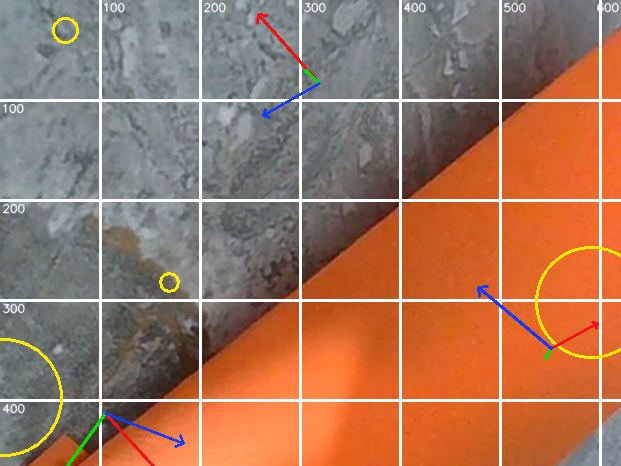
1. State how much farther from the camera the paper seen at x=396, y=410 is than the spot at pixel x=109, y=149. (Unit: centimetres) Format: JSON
{"estimate_cm": 4.4}
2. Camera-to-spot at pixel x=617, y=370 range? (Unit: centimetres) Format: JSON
{"estimate_cm": 16.1}
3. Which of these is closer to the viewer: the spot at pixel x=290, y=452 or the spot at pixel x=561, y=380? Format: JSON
{"estimate": "spot at pixel x=290, y=452"}
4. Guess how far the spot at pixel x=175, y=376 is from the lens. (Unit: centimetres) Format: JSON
{"estimate_cm": 9.4}
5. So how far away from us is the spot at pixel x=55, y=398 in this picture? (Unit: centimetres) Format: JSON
{"estimate_cm": 8.2}
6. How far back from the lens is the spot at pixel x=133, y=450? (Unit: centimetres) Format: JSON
{"estimate_cm": 9.0}
